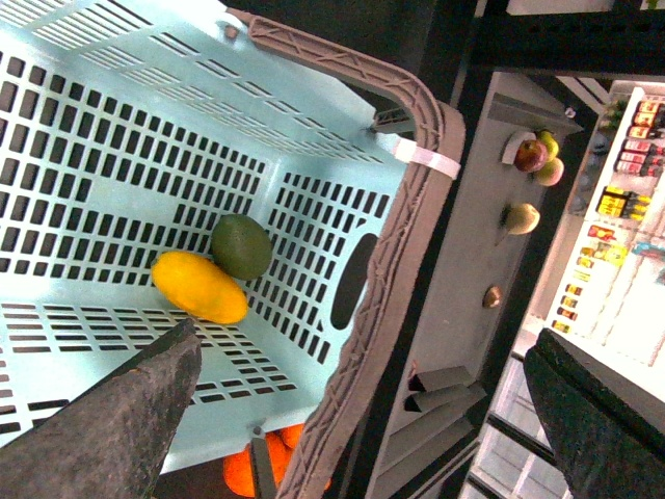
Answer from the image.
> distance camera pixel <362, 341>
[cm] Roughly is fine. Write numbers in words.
Twenty-two centimetres
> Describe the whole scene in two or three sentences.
A pale mint plastic basket with slotted sides and a brown handle fills the left side of the view, holding a yellow item and a dark green one. Orange, round items sit just beneath the basket, and more fruit-like items rest on a grey surface to the right. Dark gripper fingers show at the lower edges, and rows of small colourful items are visible on a white surface at the far right.
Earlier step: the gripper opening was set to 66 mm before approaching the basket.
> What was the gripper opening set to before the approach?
66 mm
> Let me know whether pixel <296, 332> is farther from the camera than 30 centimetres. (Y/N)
Y
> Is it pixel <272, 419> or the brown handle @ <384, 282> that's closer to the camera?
The brown handle @ <384, 282>
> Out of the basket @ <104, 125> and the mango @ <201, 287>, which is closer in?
The basket
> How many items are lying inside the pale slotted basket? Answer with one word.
Two
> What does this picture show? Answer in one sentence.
It shows a close view of a light-coloured slotted basket holding a yellow item and a dark green item, with gripper fingers at the edges and other fruit-like items nearby.
